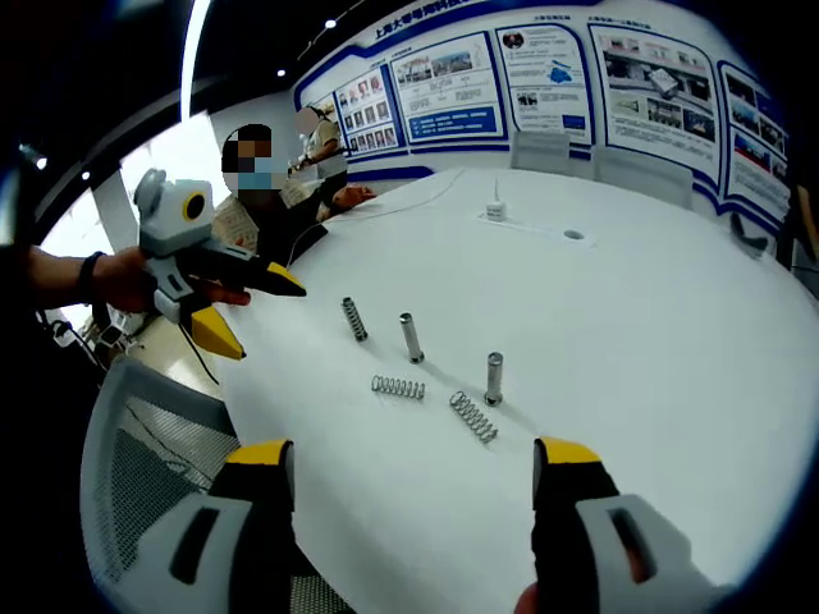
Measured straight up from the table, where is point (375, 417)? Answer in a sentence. Measured up from the table, point (375, 417) is at 0.0 in.
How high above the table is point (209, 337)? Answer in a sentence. Point (209, 337) is 5.4 in above the table.
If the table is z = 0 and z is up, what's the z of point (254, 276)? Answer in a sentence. Relative to the table, the height of point (254, 276) is 5.1 in.
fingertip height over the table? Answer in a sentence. The tool tip's height over the table is 3.4 in.
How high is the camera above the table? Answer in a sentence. The lens's height over the table is 8.3 in.
